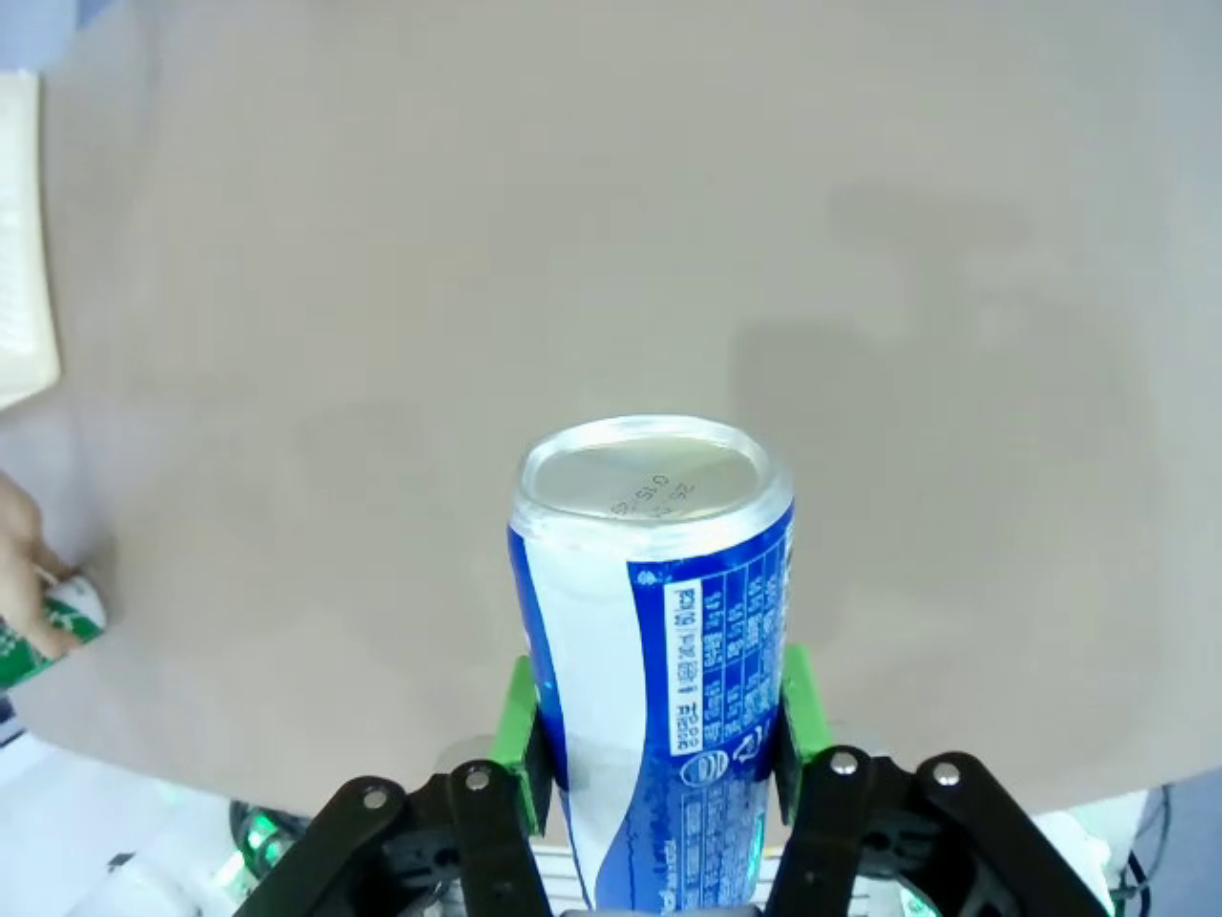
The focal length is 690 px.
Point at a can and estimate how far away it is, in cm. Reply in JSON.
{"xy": [652, 524], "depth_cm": 9.3}
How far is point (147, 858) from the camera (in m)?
0.51
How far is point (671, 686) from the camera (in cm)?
9.9
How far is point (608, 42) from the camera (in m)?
0.24
